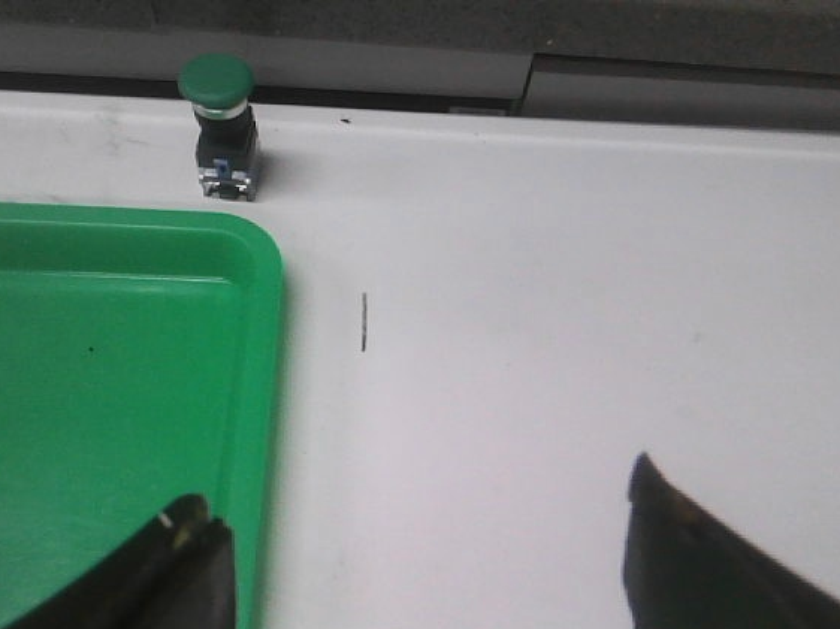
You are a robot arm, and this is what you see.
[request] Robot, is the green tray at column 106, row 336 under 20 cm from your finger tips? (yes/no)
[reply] no
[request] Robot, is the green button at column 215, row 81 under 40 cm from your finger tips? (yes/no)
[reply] yes
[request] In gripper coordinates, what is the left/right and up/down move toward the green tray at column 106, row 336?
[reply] left: 15.8 cm, down: 5.9 cm
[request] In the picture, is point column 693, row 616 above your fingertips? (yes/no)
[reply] no
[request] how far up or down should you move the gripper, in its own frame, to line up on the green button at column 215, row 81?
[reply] up: 6.3 cm
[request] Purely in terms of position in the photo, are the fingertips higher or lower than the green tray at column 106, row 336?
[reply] lower
